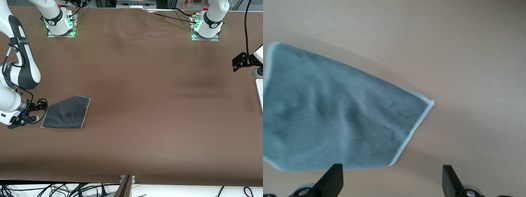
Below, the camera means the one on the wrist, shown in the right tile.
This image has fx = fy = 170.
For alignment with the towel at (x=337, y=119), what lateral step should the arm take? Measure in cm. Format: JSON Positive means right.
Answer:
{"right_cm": -9.7}
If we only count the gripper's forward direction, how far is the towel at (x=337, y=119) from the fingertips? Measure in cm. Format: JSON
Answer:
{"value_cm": 11.6}
